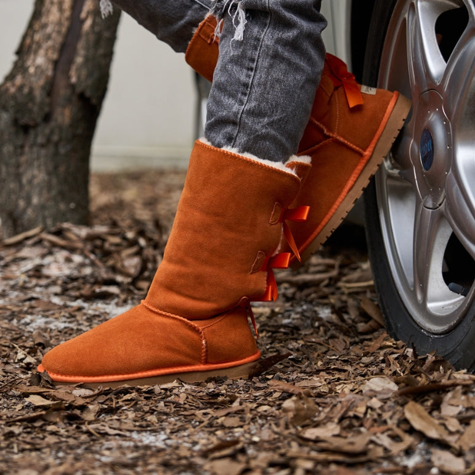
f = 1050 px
**In the real world, how long is the wheel hub cap at column 432, row 148 (meters)? Number only.**
0.15

